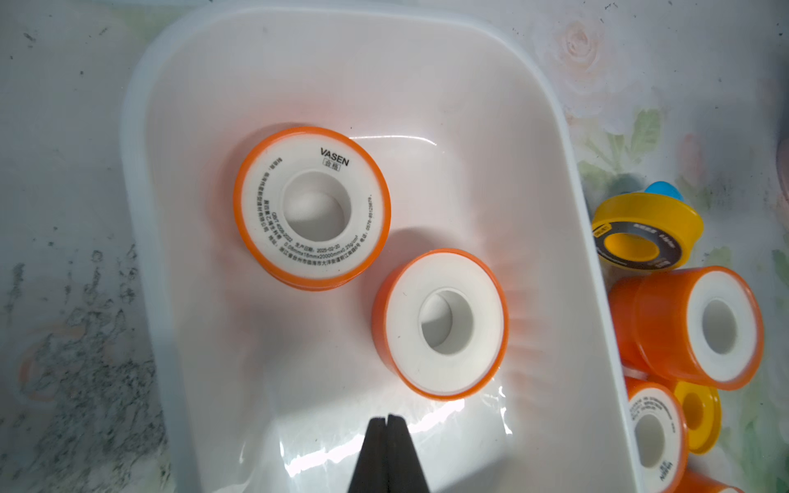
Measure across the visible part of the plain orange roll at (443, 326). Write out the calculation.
Physical span ≈ 7.1 cm
Edges: (406, 264), (481, 389)
Span in the image = √((481 − 406)² + (389 − 264)²) = 146 px
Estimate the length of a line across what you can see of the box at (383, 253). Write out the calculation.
Physical span ≈ 16.5 cm
Edges: (143, 287), (589, 225)
Span in the image = √((589 − 143)² + (287 − 225)²) = 450 px
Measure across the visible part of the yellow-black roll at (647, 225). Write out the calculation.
Physical span ≈ 5.5 cm
Edges: (645, 270), (649, 193)
Span in the image = √((649 − 645)² + (270 − 193)²) = 77 px
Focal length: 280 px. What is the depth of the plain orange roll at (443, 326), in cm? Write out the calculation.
Distance = focal length × physical span ÷ span in the image = 280 × 7.1 ÷ 146 = 13.6 cm
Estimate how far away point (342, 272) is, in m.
0.13
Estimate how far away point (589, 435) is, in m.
0.13
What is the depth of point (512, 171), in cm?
14.7
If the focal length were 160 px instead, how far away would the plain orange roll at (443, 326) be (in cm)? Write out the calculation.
Distance = focal length × physical span ÷ span in the image = 160 × 7.1 ÷ 146 = 7.8 cm
